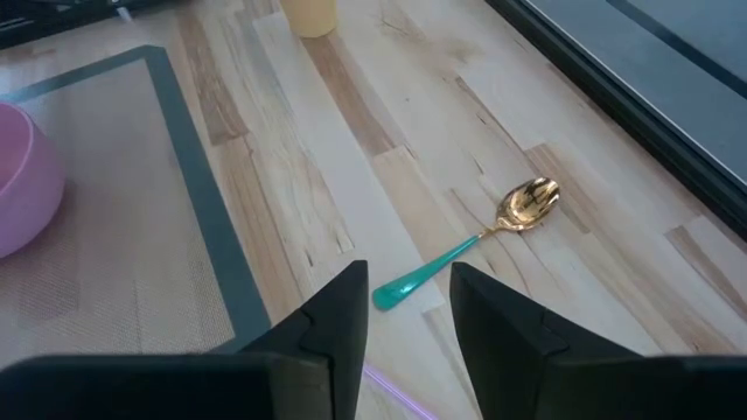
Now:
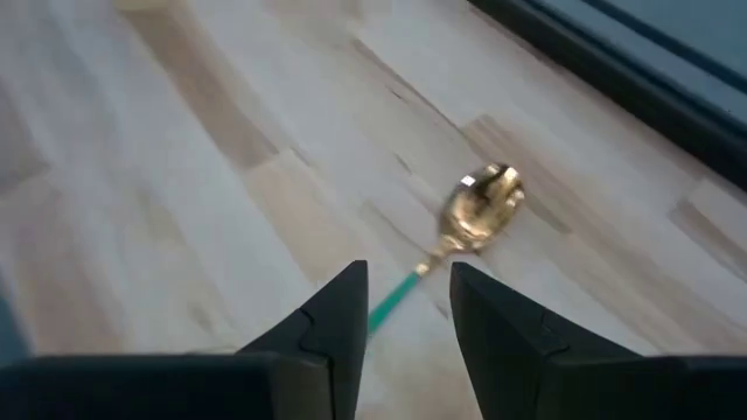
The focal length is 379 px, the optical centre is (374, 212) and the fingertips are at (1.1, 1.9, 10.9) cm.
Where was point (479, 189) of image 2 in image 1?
[529, 191]
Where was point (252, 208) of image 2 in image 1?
[375, 180]
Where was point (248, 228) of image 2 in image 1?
[370, 191]
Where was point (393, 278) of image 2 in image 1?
[462, 237]
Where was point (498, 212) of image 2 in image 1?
[540, 208]
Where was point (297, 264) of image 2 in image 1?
[399, 219]
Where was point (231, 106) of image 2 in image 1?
[366, 111]
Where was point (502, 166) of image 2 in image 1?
[547, 179]
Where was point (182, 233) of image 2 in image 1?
[327, 187]
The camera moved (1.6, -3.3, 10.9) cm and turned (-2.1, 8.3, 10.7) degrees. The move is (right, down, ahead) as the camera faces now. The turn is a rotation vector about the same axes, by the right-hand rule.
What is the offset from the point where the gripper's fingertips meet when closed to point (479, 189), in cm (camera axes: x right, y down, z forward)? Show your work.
Same point in image 1: (529, 191)
Lens distortion: small
Without the rotation = (529, 191) rotated by (2.1, -8.3, -10.7) degrees = (461, 156)
Disparity in y = 156 - 189 = -33 px
Pixels from centre = 156 - 212 = -56 px
Depth = (focal length * move down - pixels from centre * move ahead) / disparity = (379 * (-3.3) - (-56) * 10.9) / (-33) = (-1250.7 - (-610.4)) / (-33) = -640.3 / (-33) = 19.4 cm
Right of the camera = (x - centre x) * depth / focal length = (479 - 374) * 19.4 / 379 = 5.4 cm
Down from the camera = (y - centre y) * depth / focal length = (189 - 212) * 19.4 / 379 = -1.2 cm
Offset = (right, down, depth) - fingertips = (5.4, -1.2, 19.4) - (1.1, 1.9, 10.9) = (4.3, -3.1, 8.5) cm
Between the fingers? no
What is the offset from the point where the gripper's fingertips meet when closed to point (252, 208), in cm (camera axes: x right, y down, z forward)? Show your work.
Same point in image 1: (375, 180)
Lens distortion: small
Without the rotation = (375, 180) rotated by (2.1, -8.3, -10.7) degrees = (313, 171)
Disparity in x = 313 - 252 = 61 px
Pixels from centre = 313 - 374 = -61 px
Depth = (focal length * move right - pixels from centre * move ahead) / disparity = (379 * 1.6 - (-61) * 10.9) / 61 = (606.4 - (-664.9)) / 61 = 1271.3 / 61 = 20.8 cm
Right of the camera = (x - centre x) * depth / focal length = (252 - 374) * 20.8 / 379 = -6.7 cm
Down from the camera = (y - centre y) * depth / focal length = (208 - 212) * 20.8 / 379 = -0.2 cm
Offset = (right, down, depth) - fingertips = (-6.7, -0.2, 20.8) - (1.1, 1.9, 10.9) = (-7.8, -2.1, 9.9) cm
Between the fingers? no
